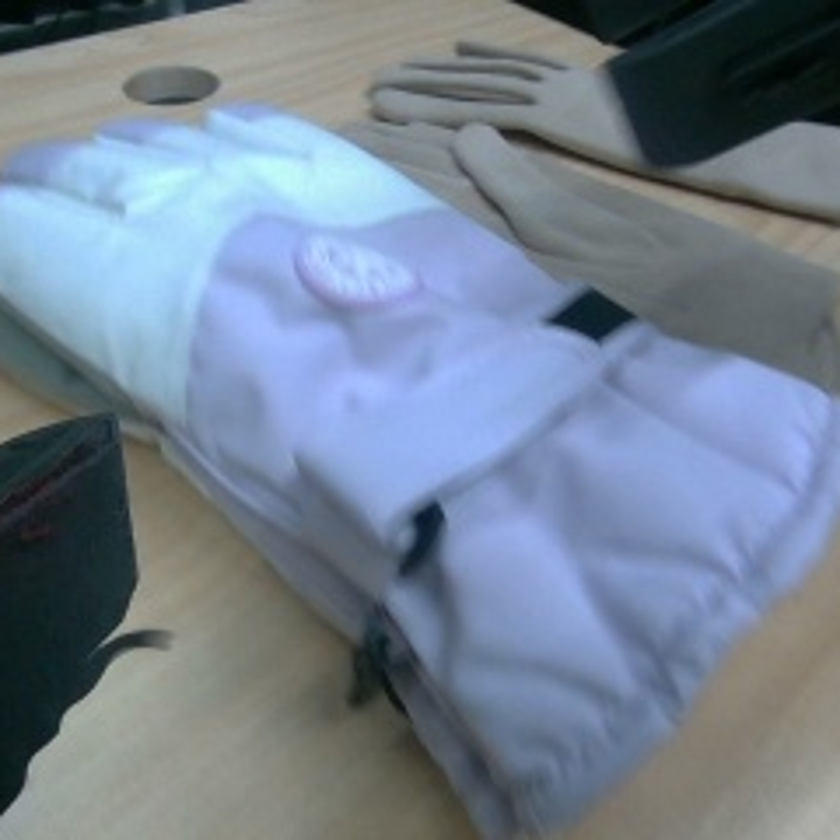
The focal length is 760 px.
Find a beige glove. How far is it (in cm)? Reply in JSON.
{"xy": [729, 292], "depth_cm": 29.3}
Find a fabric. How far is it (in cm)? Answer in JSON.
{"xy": [544, 498], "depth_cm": 14.3}
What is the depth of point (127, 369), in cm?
18.2
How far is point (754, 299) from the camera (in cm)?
29.1
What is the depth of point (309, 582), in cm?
18.2
